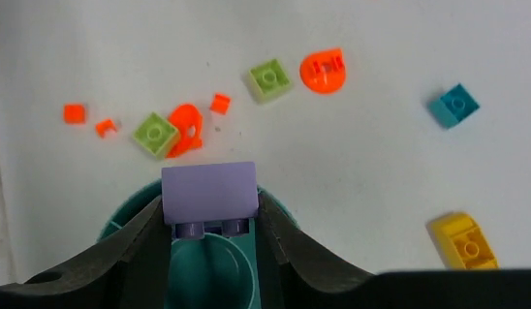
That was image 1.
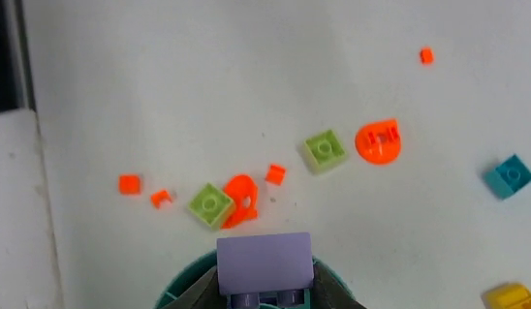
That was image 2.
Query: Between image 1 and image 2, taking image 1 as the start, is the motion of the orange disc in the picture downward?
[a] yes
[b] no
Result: a
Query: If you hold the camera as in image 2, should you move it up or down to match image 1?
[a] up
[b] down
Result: b
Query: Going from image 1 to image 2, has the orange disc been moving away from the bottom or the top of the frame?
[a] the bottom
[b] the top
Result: b
